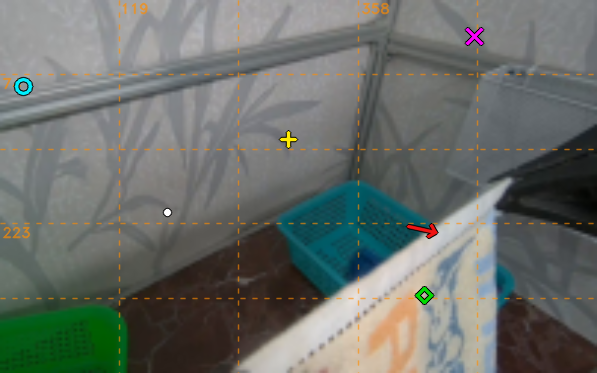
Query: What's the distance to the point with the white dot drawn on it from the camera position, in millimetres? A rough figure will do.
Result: ~654 mm.
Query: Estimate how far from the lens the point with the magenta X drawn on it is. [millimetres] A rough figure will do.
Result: ~738 mm.
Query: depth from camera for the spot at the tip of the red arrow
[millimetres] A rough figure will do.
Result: ~176 mm.
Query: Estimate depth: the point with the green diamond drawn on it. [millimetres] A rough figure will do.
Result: ~174 mm.
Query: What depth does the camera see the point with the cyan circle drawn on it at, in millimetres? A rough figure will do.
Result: ~394 mm.
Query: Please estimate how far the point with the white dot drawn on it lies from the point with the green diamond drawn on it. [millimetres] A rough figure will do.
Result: ~580 mm.
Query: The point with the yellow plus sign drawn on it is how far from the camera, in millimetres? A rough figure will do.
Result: ~816 mm.
